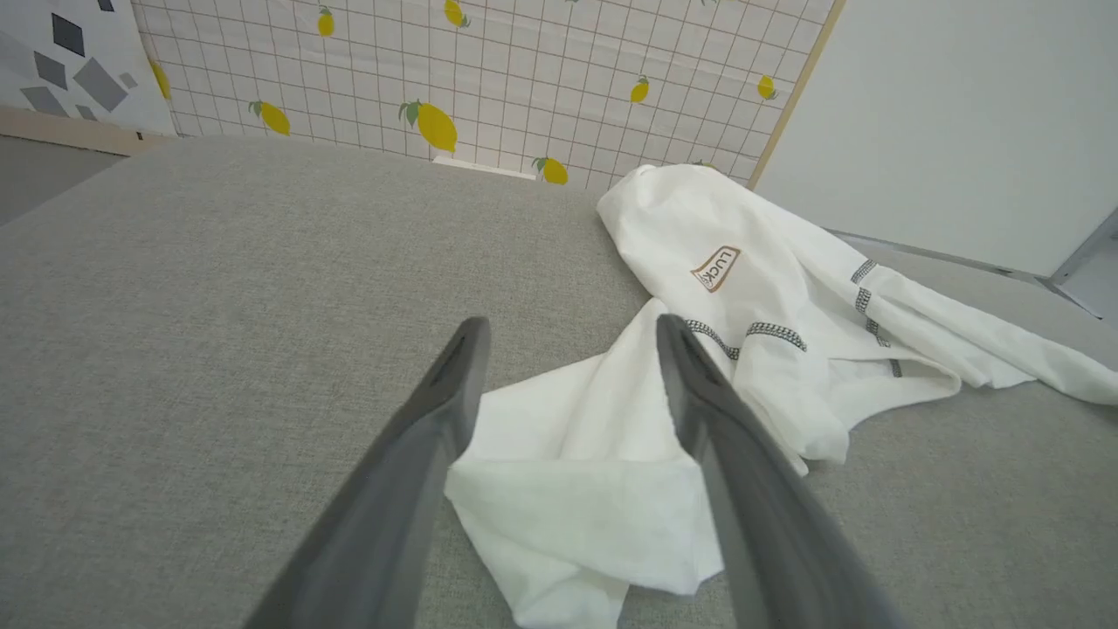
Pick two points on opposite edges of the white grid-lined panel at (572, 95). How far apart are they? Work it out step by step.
Physical span ≈ 123.0 cm
Endpoints: (172, 95), (790, 95)
Span in pixels = 790 − 172 = 618 px
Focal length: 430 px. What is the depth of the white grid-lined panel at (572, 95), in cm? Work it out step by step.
Distance from the camera = focal length × physical span ÷ span in pixels = 430 × 123.0 ÷ 618 = 85.6 cm
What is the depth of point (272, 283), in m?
0.24
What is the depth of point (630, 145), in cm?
87.7
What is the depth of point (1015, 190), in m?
1.07
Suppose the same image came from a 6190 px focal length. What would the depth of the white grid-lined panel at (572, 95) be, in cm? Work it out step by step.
Distance from the camera = focal length × physical span ÷ span in pixels = 6190 × 123.0 ÷ 618 = 1232.0 cm
